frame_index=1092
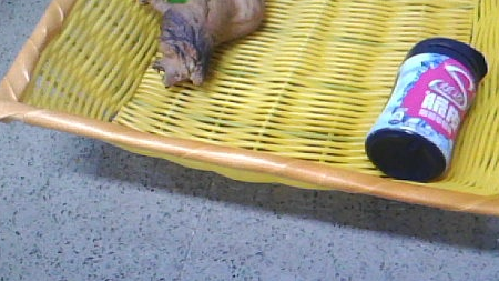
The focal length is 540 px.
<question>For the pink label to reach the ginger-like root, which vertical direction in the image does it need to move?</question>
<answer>Up.</answer>
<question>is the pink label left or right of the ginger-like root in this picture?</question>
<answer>Right.</answer>
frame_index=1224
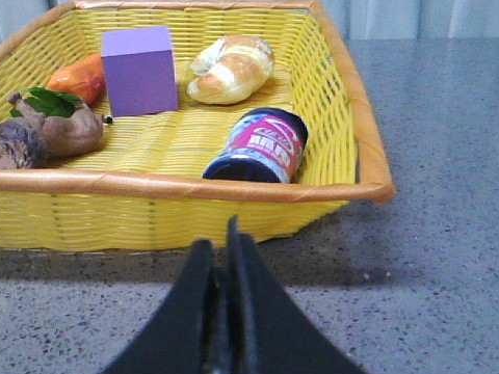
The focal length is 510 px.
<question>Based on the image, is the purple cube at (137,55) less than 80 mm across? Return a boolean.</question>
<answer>True</answer>
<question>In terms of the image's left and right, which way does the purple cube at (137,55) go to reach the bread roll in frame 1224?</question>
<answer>Right.</answer>
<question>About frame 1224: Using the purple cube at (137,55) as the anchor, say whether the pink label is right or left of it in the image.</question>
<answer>Right.</answer>
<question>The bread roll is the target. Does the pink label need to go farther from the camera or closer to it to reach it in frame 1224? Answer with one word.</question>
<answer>Farther.</answer>
